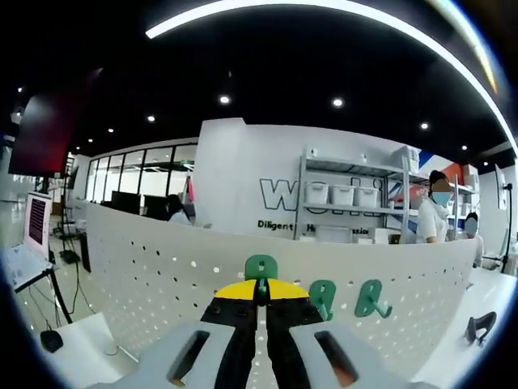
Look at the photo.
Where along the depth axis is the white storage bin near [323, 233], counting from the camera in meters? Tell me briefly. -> It's roughly 2.18 m from the lens.
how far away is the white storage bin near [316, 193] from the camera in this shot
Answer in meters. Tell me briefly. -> The white storage bin near [316, 193] sits about 1.97 m away.
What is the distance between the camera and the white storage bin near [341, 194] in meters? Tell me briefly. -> It's 1.93 m away.
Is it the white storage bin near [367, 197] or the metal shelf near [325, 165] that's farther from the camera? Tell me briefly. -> the metal shelf
